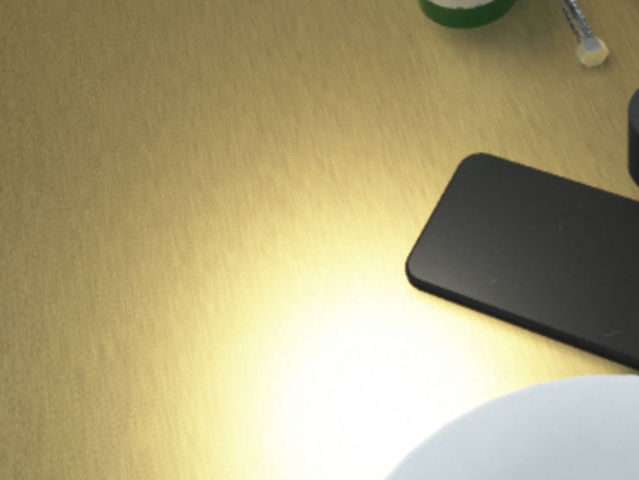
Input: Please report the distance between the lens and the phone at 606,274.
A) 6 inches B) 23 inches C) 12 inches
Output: B)
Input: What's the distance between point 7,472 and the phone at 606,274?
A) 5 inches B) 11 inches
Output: B)
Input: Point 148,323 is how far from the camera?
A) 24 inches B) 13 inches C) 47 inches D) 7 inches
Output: A)
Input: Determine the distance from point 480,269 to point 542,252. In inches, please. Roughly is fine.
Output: 1 inch
